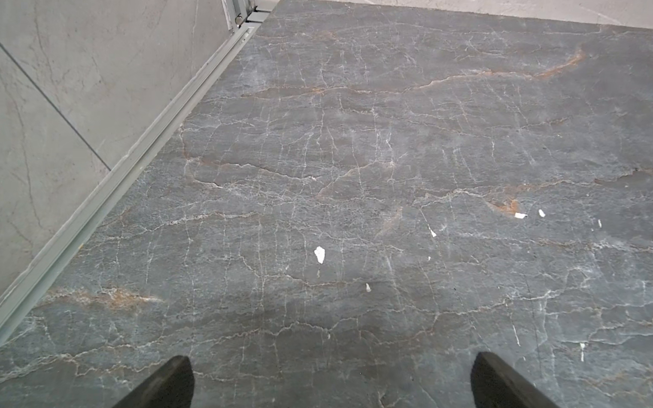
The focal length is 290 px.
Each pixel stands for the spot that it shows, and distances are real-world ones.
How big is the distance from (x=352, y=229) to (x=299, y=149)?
0.260ft

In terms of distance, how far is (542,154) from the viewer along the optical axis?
0.209 metres

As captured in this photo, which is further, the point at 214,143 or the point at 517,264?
the point at 214,143

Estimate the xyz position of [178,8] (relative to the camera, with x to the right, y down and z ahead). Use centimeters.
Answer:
(-16.4, -20.2, 33.3)

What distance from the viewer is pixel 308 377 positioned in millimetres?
136

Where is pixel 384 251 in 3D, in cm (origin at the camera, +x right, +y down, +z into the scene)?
(3.5, 2.7, 17.2)

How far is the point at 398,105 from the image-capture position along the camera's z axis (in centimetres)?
25.0

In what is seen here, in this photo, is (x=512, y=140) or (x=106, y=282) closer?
(x=106, y=282)

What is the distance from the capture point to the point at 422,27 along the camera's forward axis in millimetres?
330

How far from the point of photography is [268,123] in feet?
0.808

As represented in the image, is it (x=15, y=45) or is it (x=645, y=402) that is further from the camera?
(x=15, y=45)

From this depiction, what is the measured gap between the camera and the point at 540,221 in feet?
0.582

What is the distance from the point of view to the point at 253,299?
160 mm

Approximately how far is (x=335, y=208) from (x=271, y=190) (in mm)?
48

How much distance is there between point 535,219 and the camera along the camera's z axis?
179 mm

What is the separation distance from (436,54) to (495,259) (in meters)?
0.215

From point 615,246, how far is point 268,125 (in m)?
0.246

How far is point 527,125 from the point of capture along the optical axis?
22.8 cm

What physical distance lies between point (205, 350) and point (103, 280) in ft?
0.262

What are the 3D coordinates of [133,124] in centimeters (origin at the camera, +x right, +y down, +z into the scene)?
(-19.5, -7.5, 30.0)

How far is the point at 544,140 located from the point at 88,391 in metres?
0.319

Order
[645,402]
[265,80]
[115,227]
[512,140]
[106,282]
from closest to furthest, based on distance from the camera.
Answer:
[645,402], [106,282], [115,227], [512,140], [265,80]

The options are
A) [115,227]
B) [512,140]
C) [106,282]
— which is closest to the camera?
[106,282]
